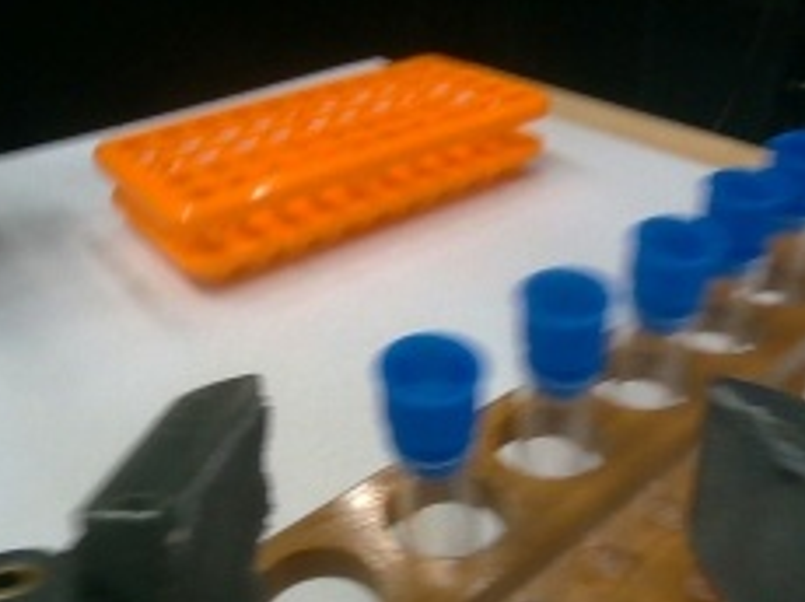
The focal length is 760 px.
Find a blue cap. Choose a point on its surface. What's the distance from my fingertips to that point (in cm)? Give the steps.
Where the fingertips would meet: at (464, 435), depth ≈ 11.2 cm
Blue cap: at (561, 295), depth ≈ 13.0 cm
Forward = object depth - fingertip depth = 13.0 - 11.2 = 1.8 cm
Right of the fingertips ≈ 1.8 cm
Down from the fingertips ≈ -2.3 cm
Straight-line distance = sqrt(forward^2 + right^2 + down^2) = sqrt(1.8^2 + 1.8^2 + (-2.3)^2) = 3.4 cm
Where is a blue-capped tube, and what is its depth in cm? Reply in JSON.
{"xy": [446, 523], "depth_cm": 12.7}
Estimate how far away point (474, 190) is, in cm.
46.2
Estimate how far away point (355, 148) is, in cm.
40.6
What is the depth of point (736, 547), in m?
0.088
